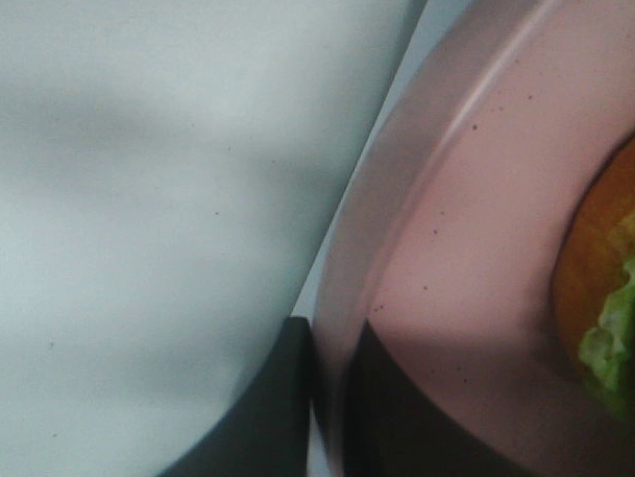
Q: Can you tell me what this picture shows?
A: A close-up of the curved rim of a pink dish on a pale surface, with something brown and leafy green partly in view at the right and dark, blurry shapes at the bottom.
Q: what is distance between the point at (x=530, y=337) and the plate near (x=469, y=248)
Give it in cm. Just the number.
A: 4.0
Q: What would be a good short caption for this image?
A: A pink dish's rim seen up close from a robot's wrist.
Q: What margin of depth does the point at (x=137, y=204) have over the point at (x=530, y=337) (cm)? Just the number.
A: 2.7
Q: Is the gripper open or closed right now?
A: It's hard to say, because only dark, blurry shapes that may be its fingertips show at the bottom edge.
